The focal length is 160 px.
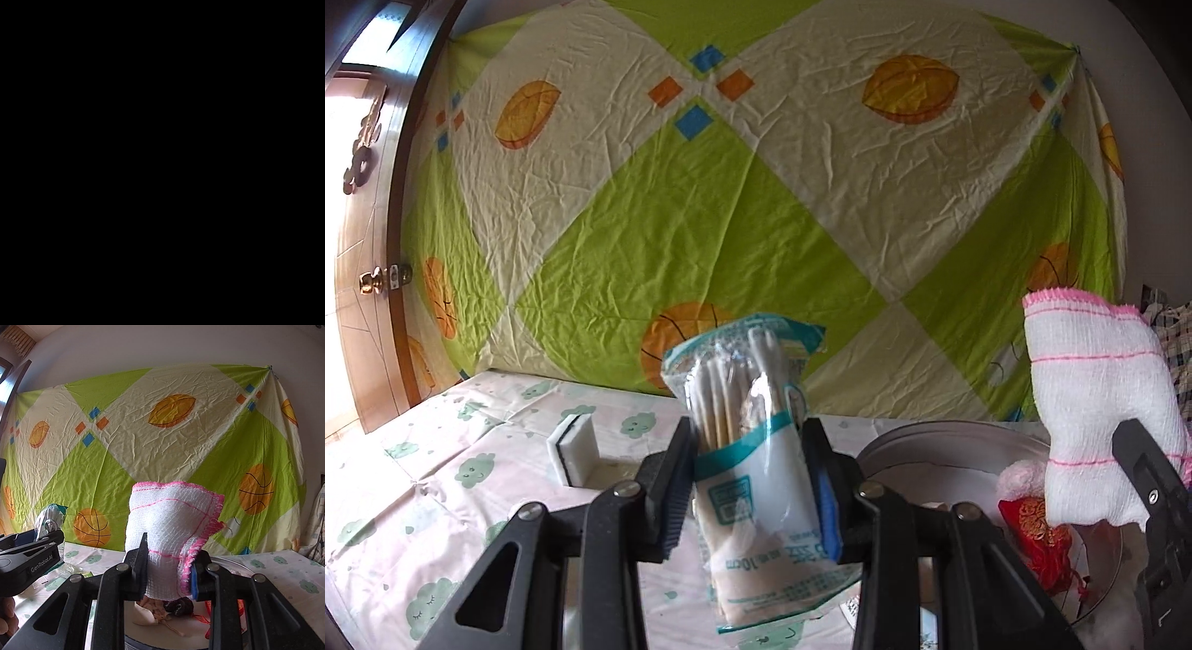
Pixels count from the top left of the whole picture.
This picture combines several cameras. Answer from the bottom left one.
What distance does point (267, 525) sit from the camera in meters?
0.427

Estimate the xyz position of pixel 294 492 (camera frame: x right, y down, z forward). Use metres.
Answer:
(0.443, 0.010, 0.383)

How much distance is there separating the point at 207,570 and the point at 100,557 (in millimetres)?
459

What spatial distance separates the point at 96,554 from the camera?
452 mm

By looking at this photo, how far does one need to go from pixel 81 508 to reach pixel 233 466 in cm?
51.3

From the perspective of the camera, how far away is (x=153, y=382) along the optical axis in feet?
1.484

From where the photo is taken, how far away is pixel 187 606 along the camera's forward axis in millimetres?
192

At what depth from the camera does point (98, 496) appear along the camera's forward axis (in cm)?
46.1

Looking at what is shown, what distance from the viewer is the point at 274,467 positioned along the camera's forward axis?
0.424 metres

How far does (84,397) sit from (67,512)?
1.443 feet

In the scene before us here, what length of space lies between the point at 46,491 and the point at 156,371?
1.995 feet

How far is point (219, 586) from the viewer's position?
59 mm

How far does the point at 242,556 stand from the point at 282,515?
0.198 m

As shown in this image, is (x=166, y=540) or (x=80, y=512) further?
(x=80, y=512)

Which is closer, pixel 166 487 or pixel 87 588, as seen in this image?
pixel 87 588

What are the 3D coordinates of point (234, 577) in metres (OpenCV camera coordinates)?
(0.036, 0.045, 0.063)

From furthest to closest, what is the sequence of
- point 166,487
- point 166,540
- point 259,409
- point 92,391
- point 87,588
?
point 92,391 > point 259,409 > point 166,487 > point 166,540 > point 87,588

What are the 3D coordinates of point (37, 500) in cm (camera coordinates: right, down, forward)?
(-52.0, 4.2, 48.7)

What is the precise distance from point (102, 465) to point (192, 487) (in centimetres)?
39.9

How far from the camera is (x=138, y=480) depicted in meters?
0.451

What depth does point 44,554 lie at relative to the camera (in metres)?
0.099

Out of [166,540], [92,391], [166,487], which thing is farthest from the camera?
[92,391]
